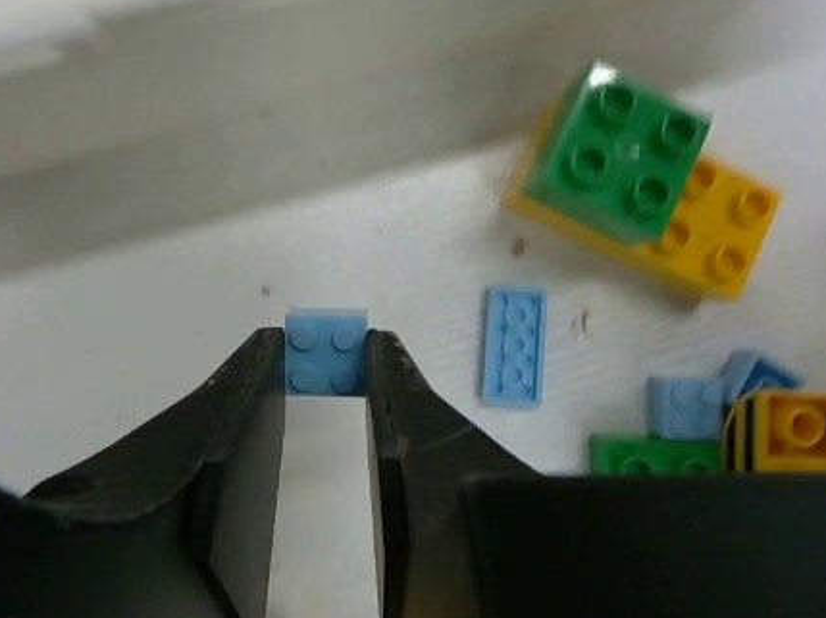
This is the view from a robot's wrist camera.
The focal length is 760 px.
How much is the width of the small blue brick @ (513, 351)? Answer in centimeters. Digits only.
1.6
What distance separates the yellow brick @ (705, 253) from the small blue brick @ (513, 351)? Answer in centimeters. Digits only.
5.6
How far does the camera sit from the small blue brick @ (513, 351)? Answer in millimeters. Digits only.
206
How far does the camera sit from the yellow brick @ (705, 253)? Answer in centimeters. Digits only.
19.2
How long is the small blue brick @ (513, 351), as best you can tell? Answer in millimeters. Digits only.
32
